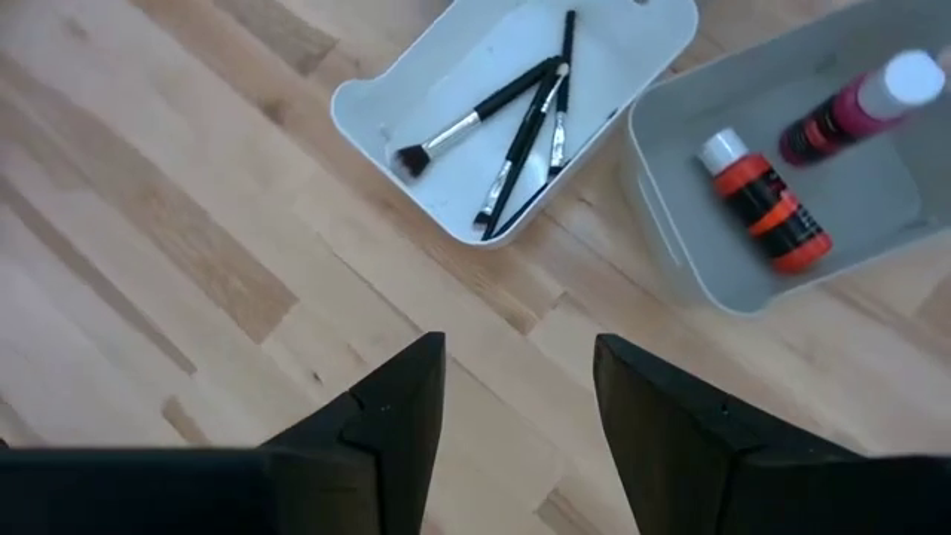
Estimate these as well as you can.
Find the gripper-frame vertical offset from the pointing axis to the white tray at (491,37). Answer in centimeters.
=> Up 9.3 centimeters
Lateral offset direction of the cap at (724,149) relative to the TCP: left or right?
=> Right
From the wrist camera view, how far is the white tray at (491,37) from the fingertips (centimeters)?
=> 32.3 centimeters
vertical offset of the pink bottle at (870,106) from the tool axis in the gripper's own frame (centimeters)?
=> Up 4.8 centimeters
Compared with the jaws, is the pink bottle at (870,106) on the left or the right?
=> Right
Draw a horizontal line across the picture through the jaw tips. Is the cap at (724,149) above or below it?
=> Above
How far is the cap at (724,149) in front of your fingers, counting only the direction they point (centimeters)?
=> 22.6 centimeters
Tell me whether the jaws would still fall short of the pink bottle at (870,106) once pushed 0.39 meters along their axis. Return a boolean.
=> False
